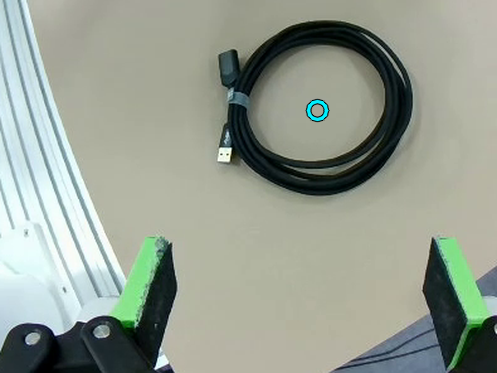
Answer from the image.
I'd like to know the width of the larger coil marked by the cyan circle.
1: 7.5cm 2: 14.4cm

2

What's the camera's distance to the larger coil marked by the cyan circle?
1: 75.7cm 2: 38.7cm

2

